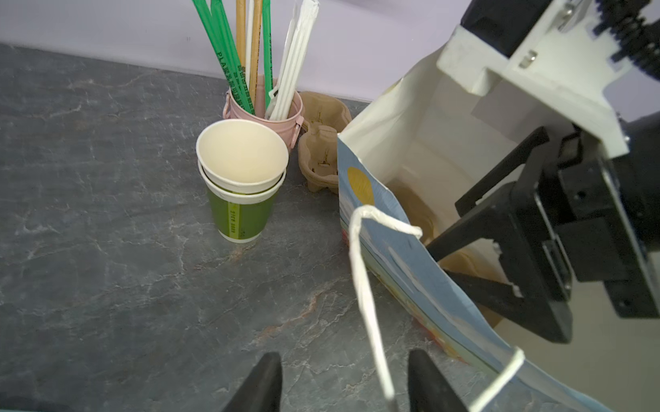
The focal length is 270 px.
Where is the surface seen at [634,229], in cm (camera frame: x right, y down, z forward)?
(11.9, 0.9, 10.0)

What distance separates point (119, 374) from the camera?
0.251m

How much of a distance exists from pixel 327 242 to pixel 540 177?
310 millimetres

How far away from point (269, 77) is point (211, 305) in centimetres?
28.7

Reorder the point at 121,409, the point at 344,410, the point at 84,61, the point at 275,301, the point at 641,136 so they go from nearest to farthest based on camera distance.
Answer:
the point at 641,136 → the point at 121,409 → the point at 344,410 → the point at 275,301 → the point at 84,61

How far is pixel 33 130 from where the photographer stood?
365 millimetres

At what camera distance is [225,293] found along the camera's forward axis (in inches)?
12.48

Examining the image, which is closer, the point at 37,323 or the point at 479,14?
the point at 479,14

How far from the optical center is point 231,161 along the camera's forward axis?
1.040 ft

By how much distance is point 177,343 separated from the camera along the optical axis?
0.277 m

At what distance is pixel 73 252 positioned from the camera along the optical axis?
29.7 centimetres

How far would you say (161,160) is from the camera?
15.58 inches

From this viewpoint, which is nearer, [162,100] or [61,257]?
[61,257]

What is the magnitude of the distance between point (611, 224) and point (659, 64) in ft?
0.222

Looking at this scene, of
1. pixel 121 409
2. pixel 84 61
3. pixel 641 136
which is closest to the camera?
pixel 641 136

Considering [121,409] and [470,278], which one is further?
[121,409]

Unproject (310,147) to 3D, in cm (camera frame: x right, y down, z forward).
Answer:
(-3.1, -8.9, 44.7)

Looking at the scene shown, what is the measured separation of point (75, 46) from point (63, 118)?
0.595 ft

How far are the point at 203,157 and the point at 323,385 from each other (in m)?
0.258

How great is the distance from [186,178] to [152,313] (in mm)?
177

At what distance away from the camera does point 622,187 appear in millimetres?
108

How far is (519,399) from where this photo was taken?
34.6 cm

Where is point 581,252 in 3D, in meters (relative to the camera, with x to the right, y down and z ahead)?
(0.101, 0.018, 0.104)
